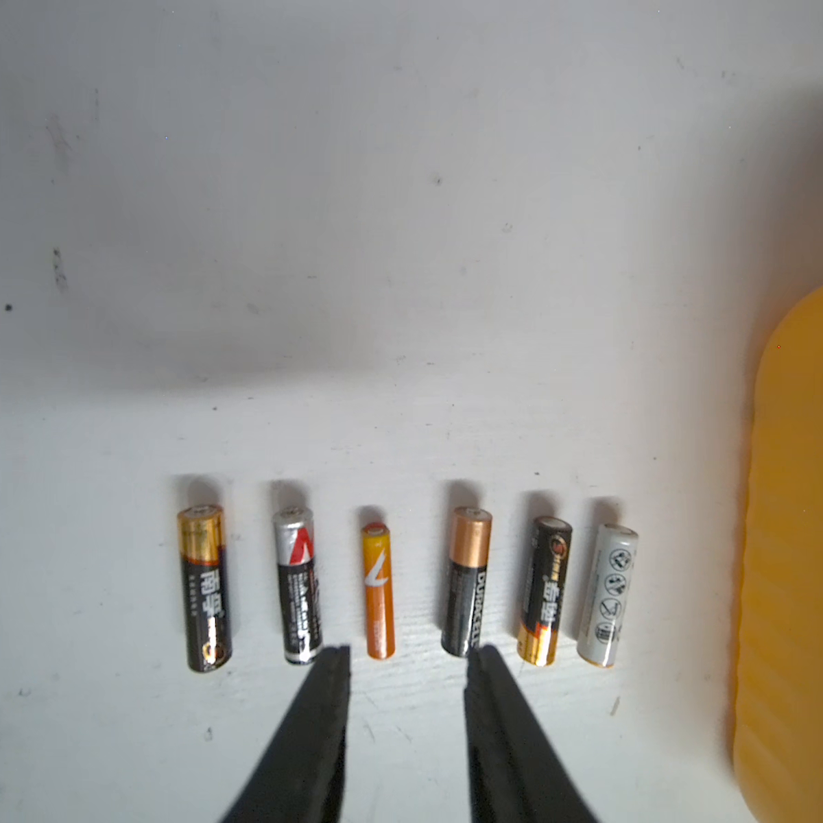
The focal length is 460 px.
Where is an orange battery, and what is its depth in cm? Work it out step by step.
Pixel: (377, 591)
Edges: (374, 521), (382, 660)
Apparent size = √((382 − 374)² + (660 − 521)²) = 139 px
Real size ≈ 4.6 cm
Distance = focal length × real size / apparent size = 460 × 4.6 / 139 = 15.2 cm
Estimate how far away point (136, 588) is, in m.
0.156
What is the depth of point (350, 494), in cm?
16.3
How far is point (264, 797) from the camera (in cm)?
6.0
